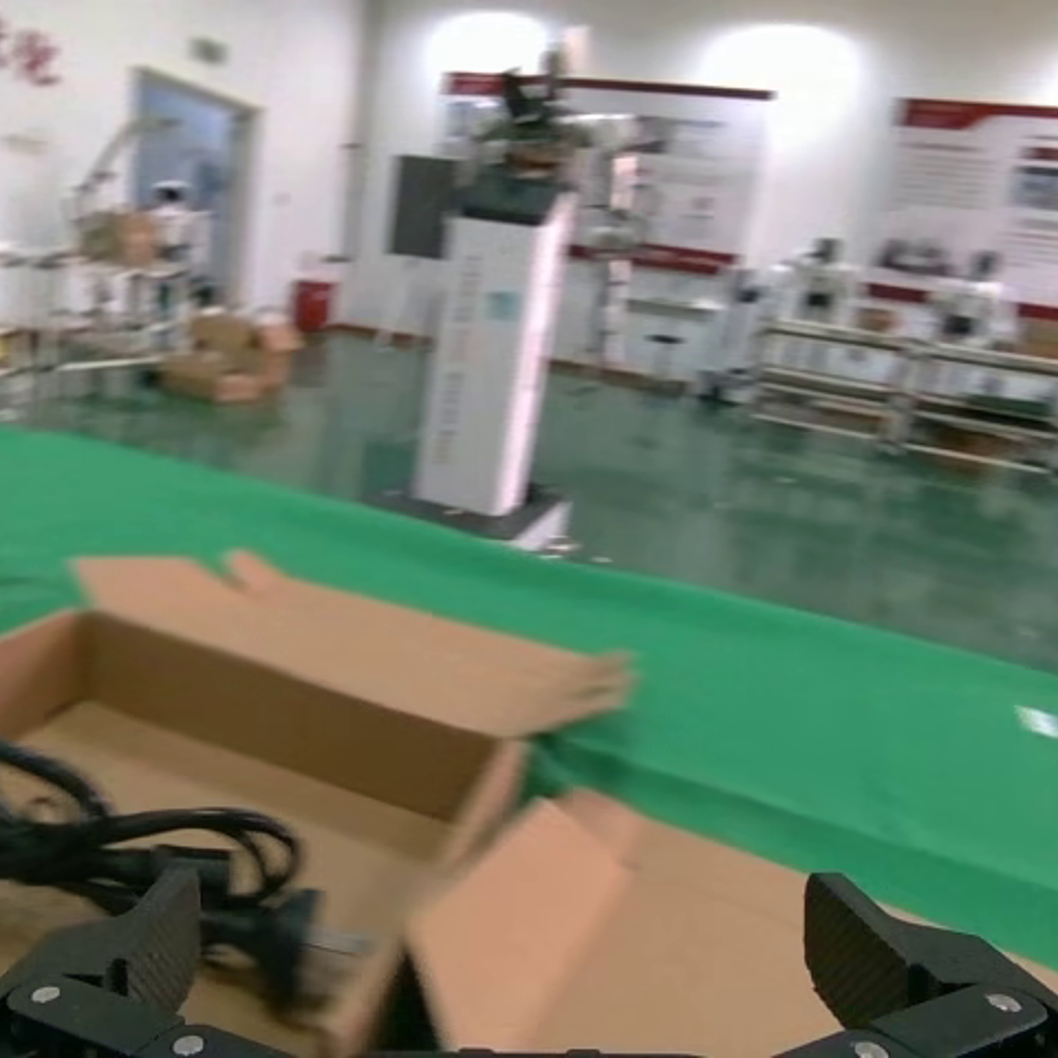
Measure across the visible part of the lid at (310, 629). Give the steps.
Physical size ≈ 30.8 cm
Endpoints: (73, 565), (610, 710)
Size in pixels = √((610 − 73)² + (710 − 565)²) = 556 px
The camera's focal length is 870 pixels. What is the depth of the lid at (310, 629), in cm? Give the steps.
Distance = focal length × physical size / size in pixels = 870 × 30.8 / 556 = 48.2 cm
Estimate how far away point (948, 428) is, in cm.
578.4
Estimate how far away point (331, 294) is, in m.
7.256
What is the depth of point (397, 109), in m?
6.866
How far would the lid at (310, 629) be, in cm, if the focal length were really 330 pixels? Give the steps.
Distance = focal length × physical size / size in pixels = 330 × 30.8 / 556 = 18.3 cm
